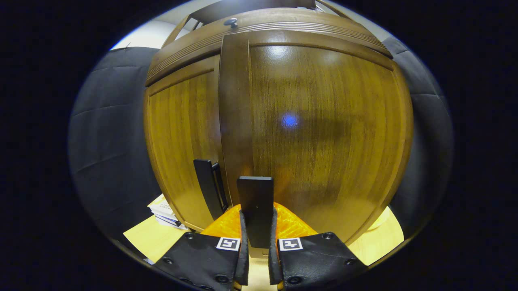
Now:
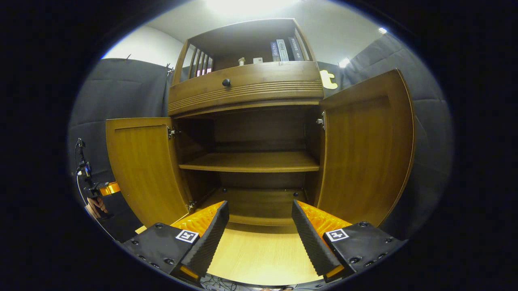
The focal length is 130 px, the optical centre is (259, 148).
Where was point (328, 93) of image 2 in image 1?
hidden
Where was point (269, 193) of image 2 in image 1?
hidden
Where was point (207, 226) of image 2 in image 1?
on the gripper
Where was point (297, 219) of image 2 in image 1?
on the gripper
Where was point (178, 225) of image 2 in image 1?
on the gripper
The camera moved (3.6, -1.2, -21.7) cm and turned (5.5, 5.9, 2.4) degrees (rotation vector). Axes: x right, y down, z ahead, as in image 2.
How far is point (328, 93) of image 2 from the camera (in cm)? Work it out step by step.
In image 1: hidden, so can't triangulate
Depth ≈ 98.6 cm
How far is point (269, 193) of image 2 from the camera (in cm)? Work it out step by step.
In image 1: hidden, so can't triangulate
Depth ≈ 75.5 cm
